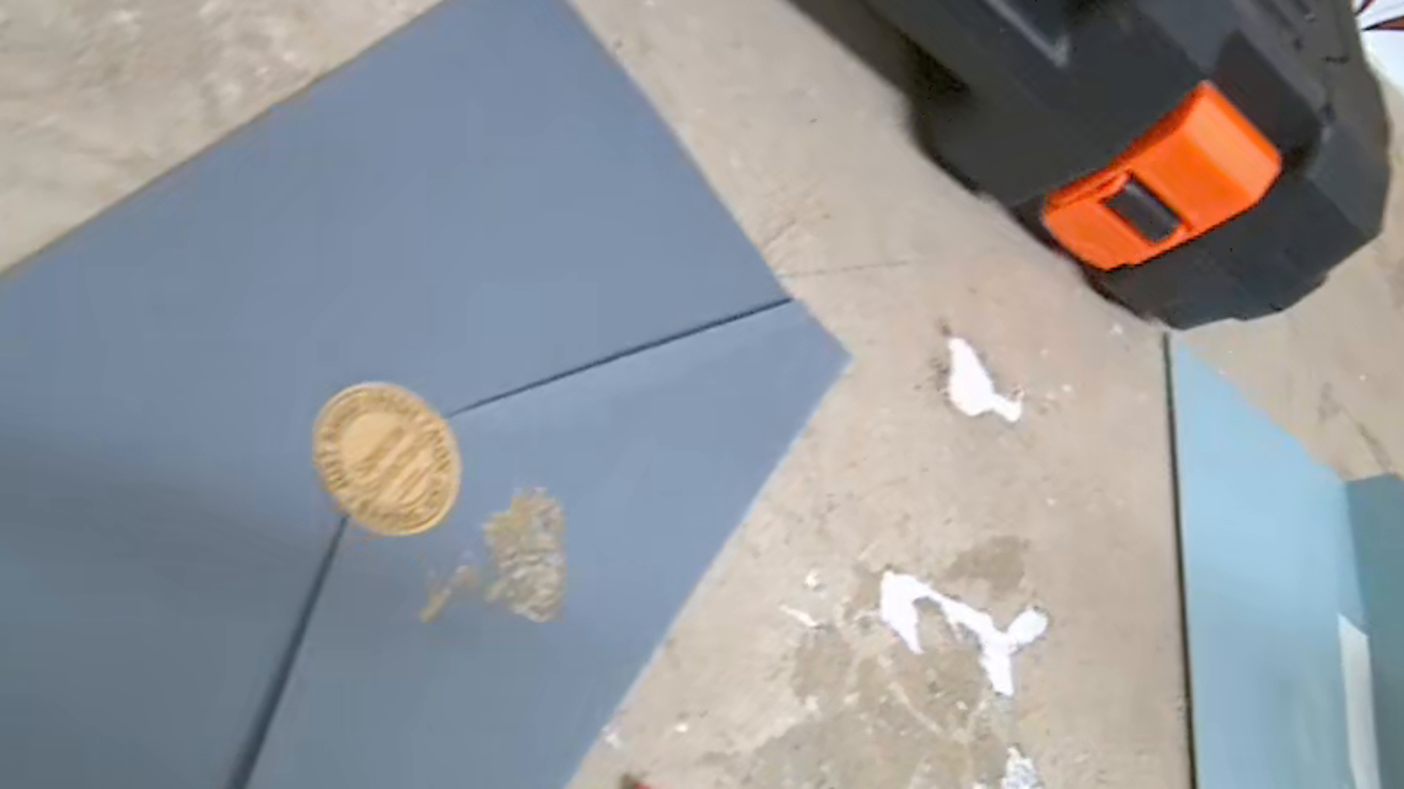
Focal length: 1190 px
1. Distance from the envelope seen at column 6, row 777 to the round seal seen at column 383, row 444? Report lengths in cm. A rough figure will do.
7 centimetres
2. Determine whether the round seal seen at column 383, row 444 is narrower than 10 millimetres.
No
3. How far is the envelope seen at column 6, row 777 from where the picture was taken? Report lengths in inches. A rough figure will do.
6 inches
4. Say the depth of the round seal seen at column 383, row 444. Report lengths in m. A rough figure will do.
0.20 metres
